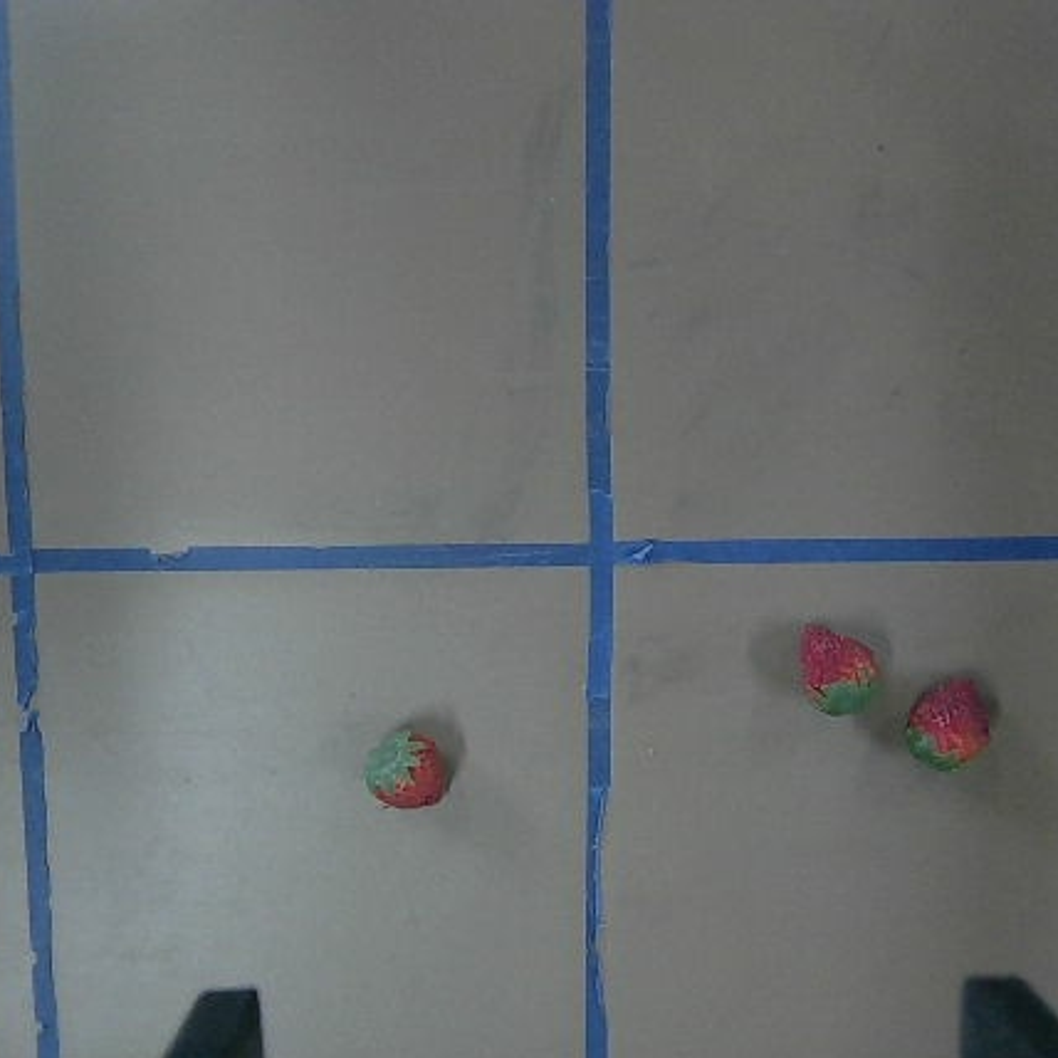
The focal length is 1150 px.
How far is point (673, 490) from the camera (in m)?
0.474
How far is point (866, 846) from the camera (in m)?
0.493
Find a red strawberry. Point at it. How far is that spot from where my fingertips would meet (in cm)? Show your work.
Where the fingertips would meet: at (604, 1010), depth ≈ 16.0 cm
Red strawberry: at (950, 723), depth ≈ 45.9 cm
Ahead = object depth - fingertip depth = 45.9 - 16.0 = 29.9 cm
Right of the fingertips ≈ 16.1 cm
Down from the fingertips ≈ -0.7 cm
Straight-line distance = √(ahead² + right² + down²) = √(29.9² + 16.1² + (-0.7)²) = 34.0 cm
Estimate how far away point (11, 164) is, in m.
0.458
